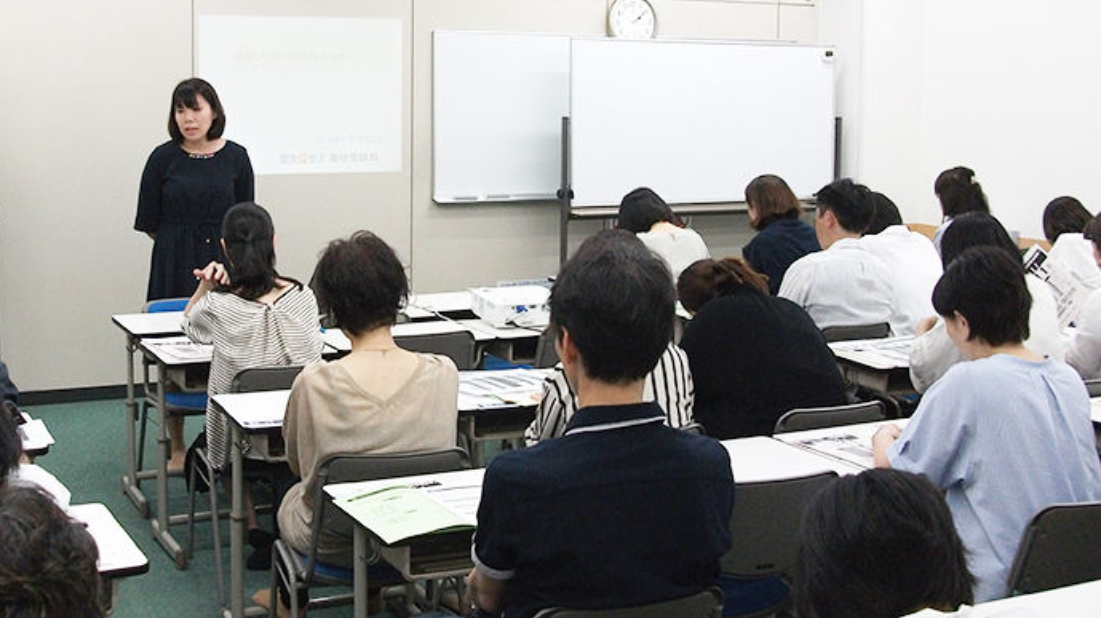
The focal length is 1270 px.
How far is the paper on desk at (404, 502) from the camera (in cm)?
263.9
